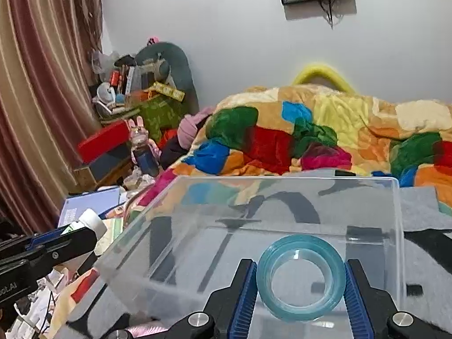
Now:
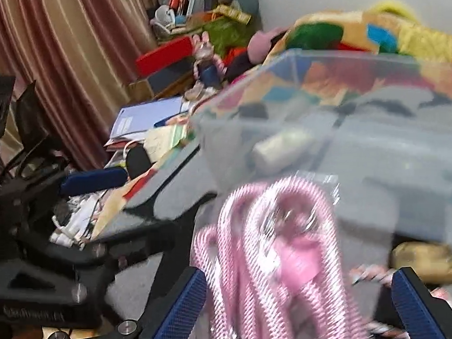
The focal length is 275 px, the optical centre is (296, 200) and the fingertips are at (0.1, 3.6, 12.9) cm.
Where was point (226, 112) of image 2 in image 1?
[129, 244]
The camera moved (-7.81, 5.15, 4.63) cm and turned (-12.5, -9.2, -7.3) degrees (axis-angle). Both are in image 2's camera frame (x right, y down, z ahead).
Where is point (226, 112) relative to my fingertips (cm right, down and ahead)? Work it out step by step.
Same point in image 1: (129, 244)
Lens distortion: too large to triangulate
Depth by eye ≈ 20.9 cm
Right of the camera ≈ -5.7 cm
Down from the camera ≈ -7.2 cm
Offset = (right, down, depth) - fingertips = (-5.7, -7.2, 20.9) - (0.1, 3.6, 12.9) = (-5.8, -10.8, 8.0) cm
Would closing now pinch that exact spot? no
